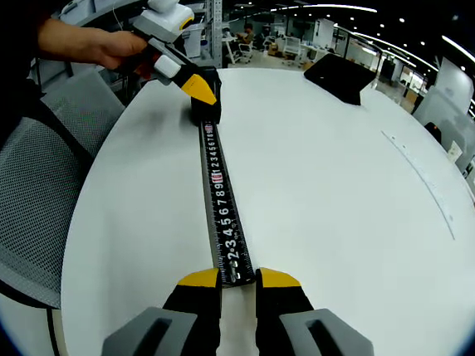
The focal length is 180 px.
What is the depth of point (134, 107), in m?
0.32
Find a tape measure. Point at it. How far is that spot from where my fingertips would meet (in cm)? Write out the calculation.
Where the fingertips would meet: at (245, 262), depth ≈ 12.5 cm
Tape measure: at (227, 238), depth ≈ 12.5 cm
Ahead = object depth - fingertip depth = 12.5 - 12.5 = 0.0 cm
Right of the fingertips ≈ -1.3 cm
Down from the fingertips ≈ -2.0 cm
Total distance = √(ahead² + right² + down²) = √(0.0² + (-1.3)² + (-2.0)²) = 2.4 cm
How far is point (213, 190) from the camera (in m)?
0.16
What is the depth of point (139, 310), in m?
0.09
